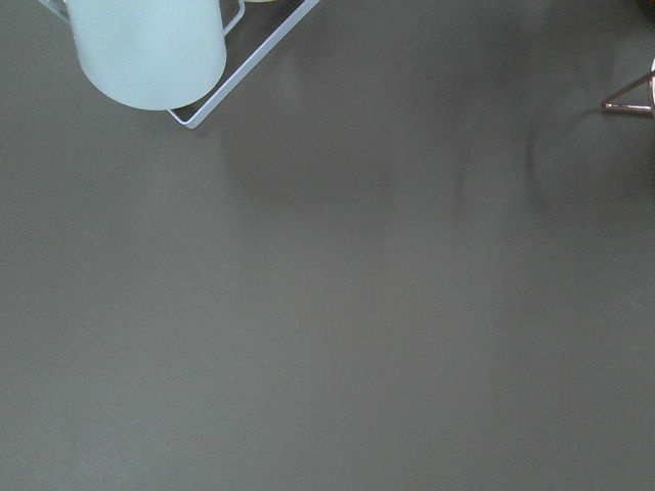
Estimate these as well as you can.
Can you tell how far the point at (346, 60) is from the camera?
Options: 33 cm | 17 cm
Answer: 33 cm
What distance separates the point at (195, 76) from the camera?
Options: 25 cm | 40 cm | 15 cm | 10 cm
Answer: 25 cm
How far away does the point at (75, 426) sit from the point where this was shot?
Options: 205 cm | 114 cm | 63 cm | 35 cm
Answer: 35 cm
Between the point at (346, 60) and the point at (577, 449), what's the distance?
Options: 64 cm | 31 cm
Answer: 31 cm
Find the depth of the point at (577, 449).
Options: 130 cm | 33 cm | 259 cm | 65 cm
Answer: 33 cm
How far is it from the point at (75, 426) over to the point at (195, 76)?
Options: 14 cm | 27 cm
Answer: 27 cm
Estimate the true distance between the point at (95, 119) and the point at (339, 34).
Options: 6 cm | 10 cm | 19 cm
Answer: 19 cm
